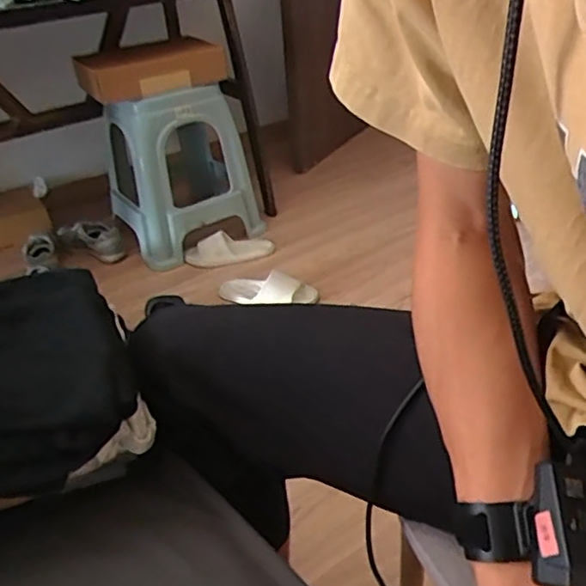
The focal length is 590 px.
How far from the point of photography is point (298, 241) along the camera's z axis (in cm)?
179.4

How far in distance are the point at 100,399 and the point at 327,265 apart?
1239mm

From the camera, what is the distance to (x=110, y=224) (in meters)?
1.717

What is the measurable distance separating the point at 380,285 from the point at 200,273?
507 millimetres

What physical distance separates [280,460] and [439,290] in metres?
0.281

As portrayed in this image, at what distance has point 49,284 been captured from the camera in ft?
2.134

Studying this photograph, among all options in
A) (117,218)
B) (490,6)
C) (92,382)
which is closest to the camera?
(490,6)

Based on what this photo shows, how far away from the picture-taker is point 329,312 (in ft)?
1.996

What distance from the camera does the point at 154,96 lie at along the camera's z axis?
147.9 cm

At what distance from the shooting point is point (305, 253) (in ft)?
5.663

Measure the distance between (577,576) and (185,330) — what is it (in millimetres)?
387

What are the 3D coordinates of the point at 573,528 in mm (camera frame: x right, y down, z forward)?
(159, 133, 336)

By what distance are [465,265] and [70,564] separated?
412 mm

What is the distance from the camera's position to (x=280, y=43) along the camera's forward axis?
189.4 cm

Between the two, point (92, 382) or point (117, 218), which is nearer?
point (92, 382)

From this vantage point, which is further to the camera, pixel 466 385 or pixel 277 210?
pixel 277 210

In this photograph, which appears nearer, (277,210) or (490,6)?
(490,6)

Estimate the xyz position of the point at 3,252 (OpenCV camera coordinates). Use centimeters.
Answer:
(-92.3, -13.0, 189.6)

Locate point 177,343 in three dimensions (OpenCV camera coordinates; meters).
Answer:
(-0.110, 0.048, 0.566)

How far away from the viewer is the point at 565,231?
0.944 feet

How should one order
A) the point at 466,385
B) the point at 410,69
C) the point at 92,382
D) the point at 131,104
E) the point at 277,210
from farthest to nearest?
the point at 277,210 → the point at 131,104 → the point at 92,382 → the point at 466,385 → the point at 410,69

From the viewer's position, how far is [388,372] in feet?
2.063

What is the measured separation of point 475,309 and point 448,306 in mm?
18
